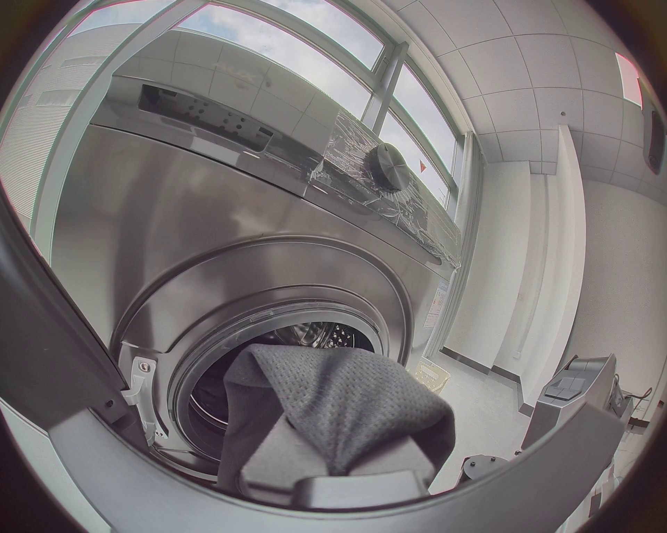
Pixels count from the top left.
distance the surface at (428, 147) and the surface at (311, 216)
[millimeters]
Around 1908 mm.
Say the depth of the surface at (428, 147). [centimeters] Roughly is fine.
Estimated at 141 cm.
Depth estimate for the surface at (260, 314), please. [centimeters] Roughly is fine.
Depth: 16 cm.
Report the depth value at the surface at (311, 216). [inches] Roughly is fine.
The surface at (311, 216) sits about 6 in away.
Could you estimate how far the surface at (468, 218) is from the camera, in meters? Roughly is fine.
Somewhere near 1.69 m.
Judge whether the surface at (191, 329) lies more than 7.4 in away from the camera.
no
